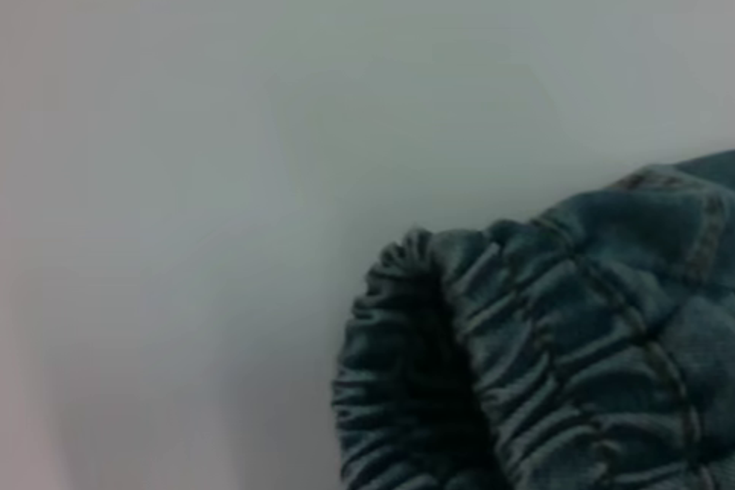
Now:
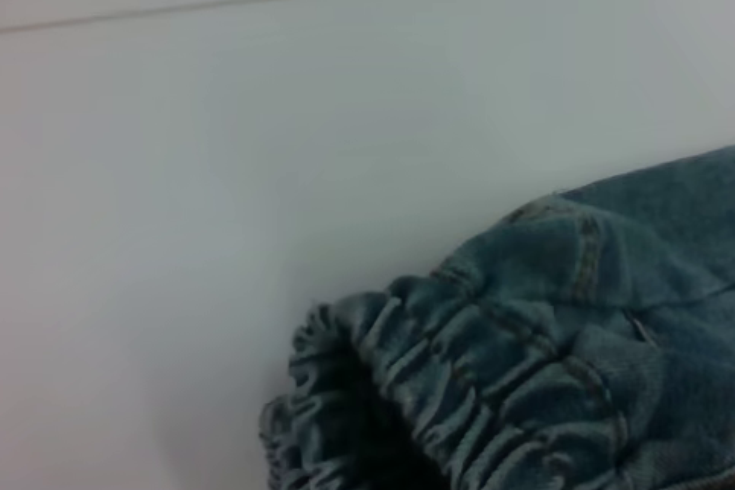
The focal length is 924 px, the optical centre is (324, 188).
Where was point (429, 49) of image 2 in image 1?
[521, 1]
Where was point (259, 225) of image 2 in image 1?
[341, 170]
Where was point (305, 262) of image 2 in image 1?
[387, 209]
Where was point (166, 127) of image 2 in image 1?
[248, 65]
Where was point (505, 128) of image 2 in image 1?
[599, 86]
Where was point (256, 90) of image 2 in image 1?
[340, 33]
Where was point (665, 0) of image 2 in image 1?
out of view
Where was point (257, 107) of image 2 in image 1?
[342, 50]
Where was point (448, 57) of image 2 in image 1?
[540, 10]
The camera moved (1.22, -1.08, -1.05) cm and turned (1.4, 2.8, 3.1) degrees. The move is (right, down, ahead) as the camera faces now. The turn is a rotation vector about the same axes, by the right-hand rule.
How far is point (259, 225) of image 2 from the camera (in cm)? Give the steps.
In image 1: (341, 170)
Lens distortion: small
With the camera's turn undone = (341, 170) rotated by (-1.4, -2.8, -3.1) degrees = (295, 193)
Shift in x = 295 - 259 = 36 px
Pixels from centre = 295 - 324 = -29 px
Depth = (focal length * move right - pixels from centre * move ahead) / shift = (924 * 1.22 - (-29) * (-1.05)) / 36 = (1127.28 - 30.45) / 36 = 1096.83 / 36 = 30.5 cm
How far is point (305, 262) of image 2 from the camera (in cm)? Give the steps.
In image 1: (387, 209)
Lens distortion: small
With the camera's turn undone = (387, 209) rotated by (-1.4, -2.8, -3.1) degrees = (343, 229)
Shift in x = 343 - 305 = 38 px
Pixels from centre = 343 - 324 = 19 px
Depth = (focal length * move right - pixels from centre * move ahead) / shift = (924 * 1.22 - 19 * (-1.05)) / 38 = (1127.28 - (-19.95)) / 38 = 1147.23 / 38 = 30.2 cm
